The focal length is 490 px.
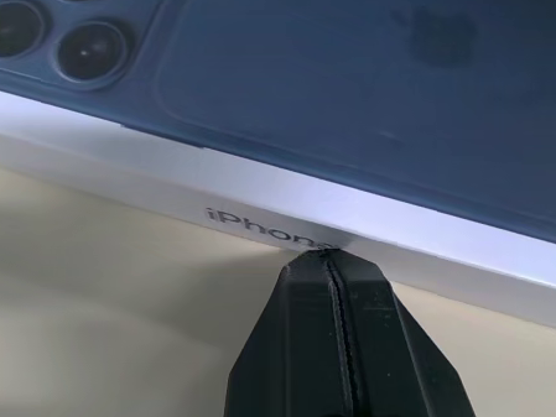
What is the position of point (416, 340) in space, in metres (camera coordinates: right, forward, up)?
(0.019, 0.067, -0.018)

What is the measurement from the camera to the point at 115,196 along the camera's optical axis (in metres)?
0.10

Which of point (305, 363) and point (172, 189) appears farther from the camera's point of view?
point (172, 189)

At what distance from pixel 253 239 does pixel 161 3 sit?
0.163ft

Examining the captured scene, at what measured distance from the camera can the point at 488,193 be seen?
0.08 m

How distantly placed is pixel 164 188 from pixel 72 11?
0.132 ft

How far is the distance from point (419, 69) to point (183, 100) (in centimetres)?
4.4

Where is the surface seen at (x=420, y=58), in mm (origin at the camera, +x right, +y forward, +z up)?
(27, 93, 28)

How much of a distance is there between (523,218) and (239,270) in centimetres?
5.6

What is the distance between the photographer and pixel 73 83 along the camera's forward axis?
0.09m

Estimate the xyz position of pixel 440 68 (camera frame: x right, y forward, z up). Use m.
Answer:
(0.030, 0.092, 0.026)

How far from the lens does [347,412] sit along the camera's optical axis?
57 millimetres

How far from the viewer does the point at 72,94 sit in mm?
89

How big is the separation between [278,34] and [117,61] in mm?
30

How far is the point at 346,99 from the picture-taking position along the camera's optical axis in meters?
0.09

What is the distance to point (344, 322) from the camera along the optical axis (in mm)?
68

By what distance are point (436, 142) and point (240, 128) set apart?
35mm

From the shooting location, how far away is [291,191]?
84 mm

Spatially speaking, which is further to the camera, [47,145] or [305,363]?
[47,145]

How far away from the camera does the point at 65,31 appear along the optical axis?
9.3cm
